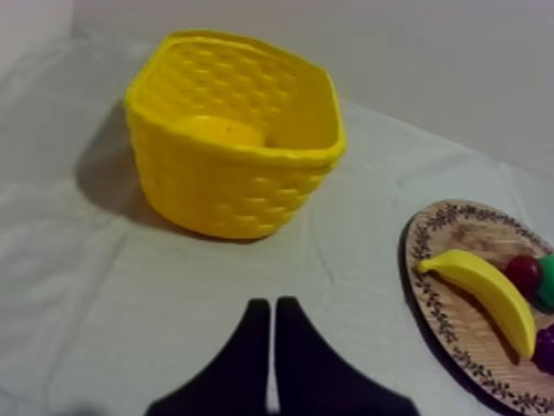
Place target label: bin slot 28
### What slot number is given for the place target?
The place target is slot 28.

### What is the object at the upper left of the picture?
It is a yellow basket with a woven-look pattern.

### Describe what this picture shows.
A robot gripper is above a pale, cloth-like surface holding an empty yellow basket and a round wooden board with toy-like fruit on it.

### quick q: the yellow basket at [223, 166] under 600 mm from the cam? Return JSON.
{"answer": true}

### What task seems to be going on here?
Likely moving fruit between board and basket

